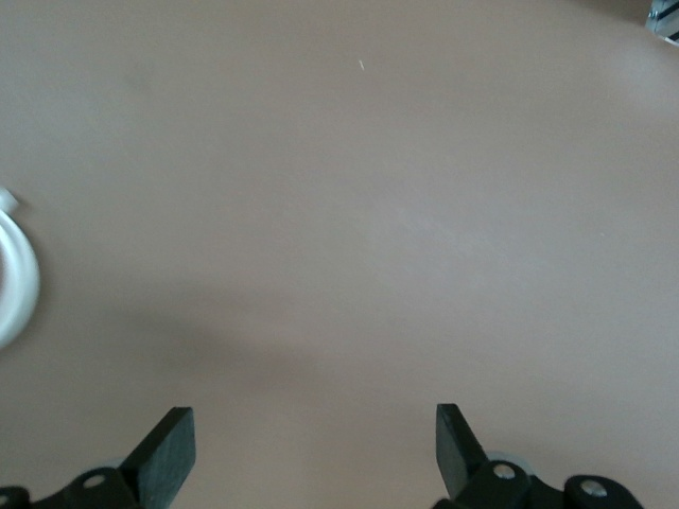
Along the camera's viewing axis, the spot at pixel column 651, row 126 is 18.2 inches out.
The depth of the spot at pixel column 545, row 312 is 17.9 inches.
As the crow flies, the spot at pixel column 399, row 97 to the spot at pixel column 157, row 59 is 9.6 inches.
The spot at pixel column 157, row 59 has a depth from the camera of 15.7 inches.
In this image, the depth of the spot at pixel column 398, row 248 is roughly 17.0 inches.
